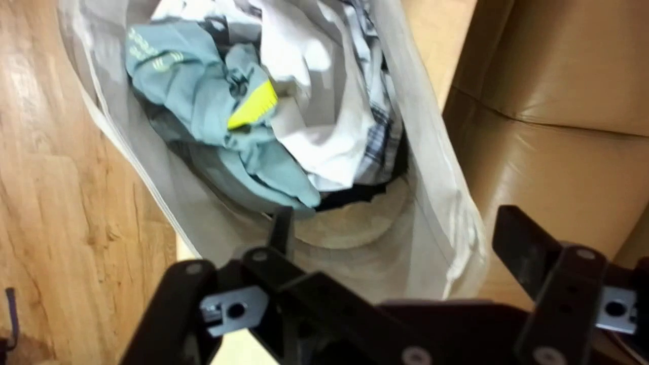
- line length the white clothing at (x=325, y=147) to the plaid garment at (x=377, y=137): 191 mm.
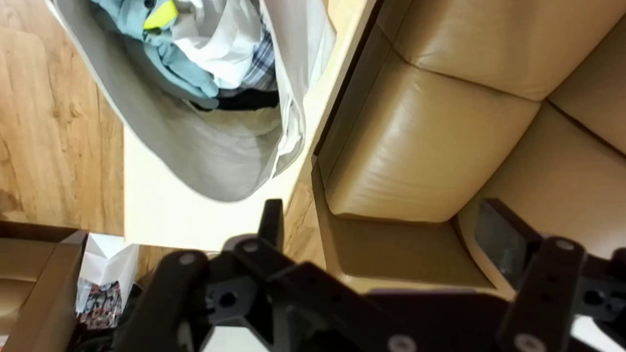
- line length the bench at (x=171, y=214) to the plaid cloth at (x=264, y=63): 704 mm.
